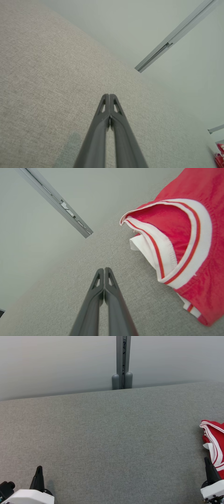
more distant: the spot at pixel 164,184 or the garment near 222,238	The spot at pixel 164,184
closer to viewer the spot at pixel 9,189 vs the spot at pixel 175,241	The spot at pixel 175,241
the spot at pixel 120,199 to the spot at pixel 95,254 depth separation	0.376 m
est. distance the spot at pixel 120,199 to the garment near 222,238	0.620 m
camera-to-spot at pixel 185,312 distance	0.124 m
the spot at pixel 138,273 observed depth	0.183 m
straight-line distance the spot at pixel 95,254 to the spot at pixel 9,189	0.592 m
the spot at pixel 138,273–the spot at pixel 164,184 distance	0.288 m
